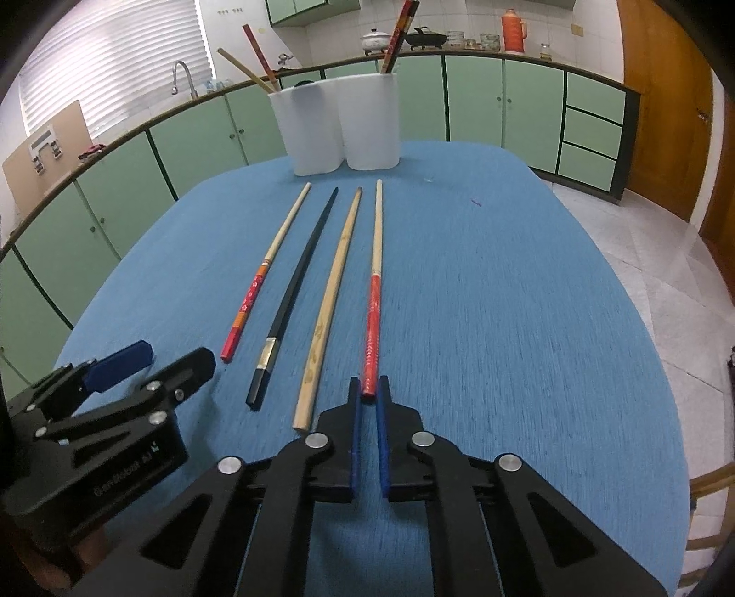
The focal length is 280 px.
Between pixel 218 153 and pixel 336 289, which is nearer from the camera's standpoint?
pixel 336 289

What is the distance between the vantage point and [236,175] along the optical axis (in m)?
0.42

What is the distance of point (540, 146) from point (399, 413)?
1.85 m

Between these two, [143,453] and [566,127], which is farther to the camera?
[566,127]

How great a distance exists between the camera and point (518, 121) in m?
1.20

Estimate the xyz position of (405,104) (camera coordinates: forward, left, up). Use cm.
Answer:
(150.5, -25.7, 139.2)

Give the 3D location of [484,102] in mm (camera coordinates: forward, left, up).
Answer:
(1230, -698, 1254)

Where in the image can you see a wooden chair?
[710, 481]

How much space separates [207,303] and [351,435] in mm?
162

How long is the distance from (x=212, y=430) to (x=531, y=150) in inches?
74.91

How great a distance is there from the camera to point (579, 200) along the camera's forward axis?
118.4 centimetres

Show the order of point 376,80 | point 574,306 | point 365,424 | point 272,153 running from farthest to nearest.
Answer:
1. point 272,153
2. point 376,80
3. point 574,306
4. point 365,424

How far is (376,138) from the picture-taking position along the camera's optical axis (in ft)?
0.92

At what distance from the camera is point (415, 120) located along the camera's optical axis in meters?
1.56

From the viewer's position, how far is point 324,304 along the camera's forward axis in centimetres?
16.3

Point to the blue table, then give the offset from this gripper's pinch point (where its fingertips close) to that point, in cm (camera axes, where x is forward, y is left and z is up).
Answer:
[505,299], offset (2.3, -8.0, 4.4)

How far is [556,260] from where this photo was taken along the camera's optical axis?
169 millimetres

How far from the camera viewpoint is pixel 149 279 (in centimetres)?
23.6

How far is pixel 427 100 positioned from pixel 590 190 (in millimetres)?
1180
